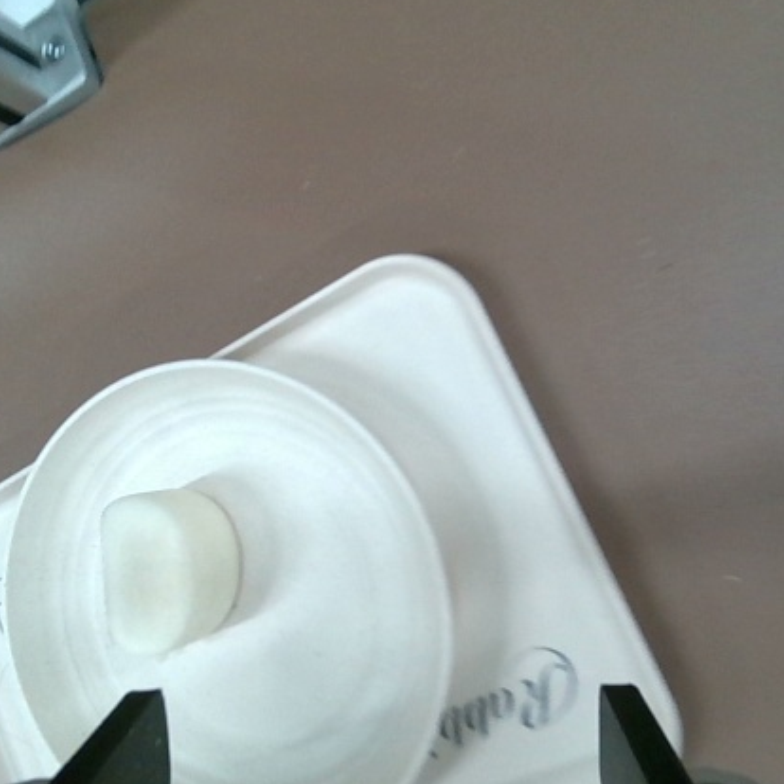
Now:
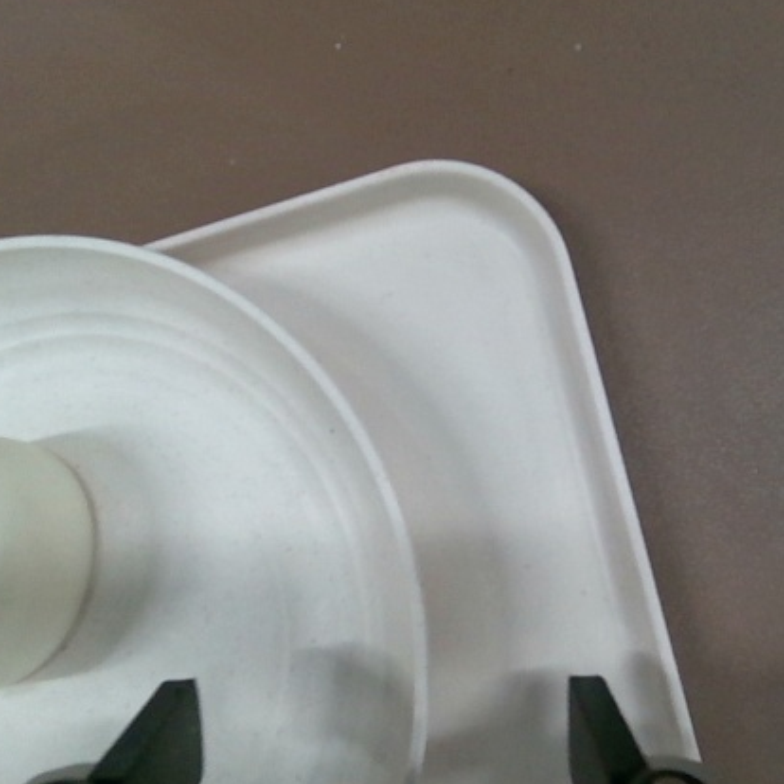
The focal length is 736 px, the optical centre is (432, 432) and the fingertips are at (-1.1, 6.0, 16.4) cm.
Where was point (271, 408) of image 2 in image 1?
[321, 435]
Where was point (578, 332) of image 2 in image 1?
[495, 349]
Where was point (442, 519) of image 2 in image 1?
[441, 479]
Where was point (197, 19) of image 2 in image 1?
[212, 187]
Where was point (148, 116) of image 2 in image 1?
[197, 260]
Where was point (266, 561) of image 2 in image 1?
[341, 528]
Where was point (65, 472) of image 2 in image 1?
[208, 501]
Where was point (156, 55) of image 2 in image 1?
[192, 217]
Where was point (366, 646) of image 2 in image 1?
[411, 566]
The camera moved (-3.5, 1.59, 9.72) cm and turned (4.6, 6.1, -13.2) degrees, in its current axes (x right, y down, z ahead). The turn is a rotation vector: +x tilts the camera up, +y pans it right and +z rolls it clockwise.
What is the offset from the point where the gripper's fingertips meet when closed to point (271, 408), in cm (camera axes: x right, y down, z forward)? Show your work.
In image 1: (321, 435)
Lens distortion: small
Corrected for the turn = (321, 435) rotated by (-4.6, -6.1, 13.2) degrees = (235, 459)
Parallax in y = 459 - 408 = 51 px
Pixels from centre = 459 - 432 = 27 px
Depth = (focal length * move down - pixels from centre * move ahead) / parallax = (736 * 1.59 - 27 * 9.72) / 51 = (1170.24 - 262.44) / 51 = 907.8 / 51 = 17.8 cm
Right of the camera = (x - centre x) * depth / focal length = (271 - 432) * 17.8 / 736 = -3.9 cm
Down from the camera = (y - centre y) * depth / focal length = (408 - 432) * 17.8 / 736 = -0.6 cm
Offset = (right, down, depth) - fingertips = (-3.9, -0.6, 17.8) - (-1.1, 6.0, 16.4) = (-2.8, -6.6, 1.4) cm
If I closed now, would that point be between the fingertips? no
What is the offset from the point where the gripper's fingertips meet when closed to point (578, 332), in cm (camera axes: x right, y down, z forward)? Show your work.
In image 1: (495, 349)
Lens distortion: small
Corrected for the turn = (495, 349) rotated by (-4.6, -6.1, 13.2) degrees = (427, 416)
Parallax in x = 427 - 578 = -151 px
Pixels from centre = 427 - 432 = -5 px
Depth = (focal length * move right - pixels from centre * move ahead) / parallax = (736 * (-3.5) - (-5) * 9.72) / (-151) = (-2576 - (-48.6)) / (-151) = -2527.4 / (-151) = 16.7 cm
Right of the camera = (x - centre x) * depth / focal length = (578 - 432) * 16.7 / 736 = 3.3 cm
Down from the camera = (y - centre y) * depth / focal length = (332 - 432) * 16.7 / 736 = -2.3 cm
Offset = (right, down, depth) - fingertips = (3.3, -2.3, 16.7) - (-1.1, 6.0, 16.4) = (4.4, -8.3, 0.3) cm
If I closed now, would that point be between the fingertips? no
